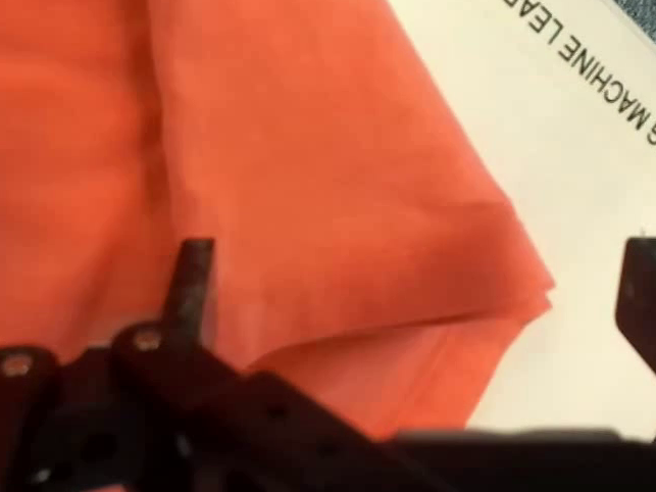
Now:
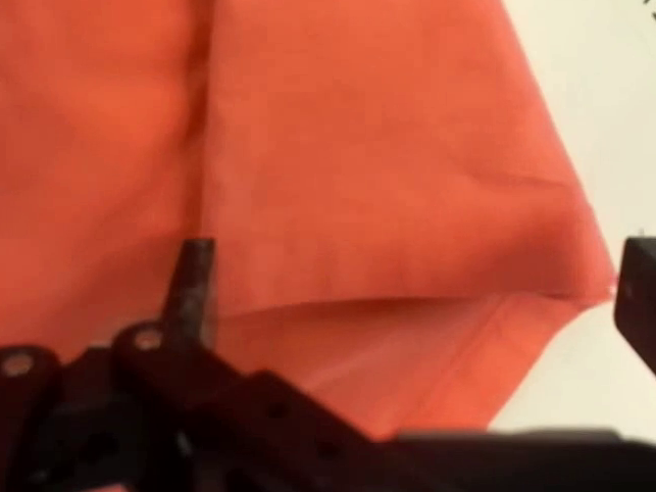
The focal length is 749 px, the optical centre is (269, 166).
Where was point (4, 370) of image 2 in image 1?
on the gripper
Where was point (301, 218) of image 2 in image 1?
[250, 280]
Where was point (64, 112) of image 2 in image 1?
[23, 210]
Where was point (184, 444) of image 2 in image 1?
on the gripper
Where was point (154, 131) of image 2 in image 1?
[107, 216]
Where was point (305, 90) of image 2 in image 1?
[240, 165]
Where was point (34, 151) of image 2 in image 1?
out of view
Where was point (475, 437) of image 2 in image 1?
on the gripper
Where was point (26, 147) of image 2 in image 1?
out of view
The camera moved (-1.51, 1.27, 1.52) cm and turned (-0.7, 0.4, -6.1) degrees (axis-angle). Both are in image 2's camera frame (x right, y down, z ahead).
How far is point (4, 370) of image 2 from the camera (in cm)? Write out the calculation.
Same point in image 1: it moves with the camera, so can't triangulate
Depth by eye ≈ 10.6 cm
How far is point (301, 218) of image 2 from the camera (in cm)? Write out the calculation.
Same point in image 1: (250, 280)
Lens distortion: small
With the camera's turn undone = (250, 280) rotated by (0.7, -0.4, 6.1) degrees = (233, 268)
Shift in x = 233 - 301 = -68 px
Pixels from centre = 233 - 269 = -36 px
Depth = (focal length * move right - pixels from centre * move ahead) / shift = (749 * (-1.51) - (-36) * 1.52) / (-68) = (-1130.99 - (-54.72)) / (-68) = -1076.27 / (-68) = 15.8 cm
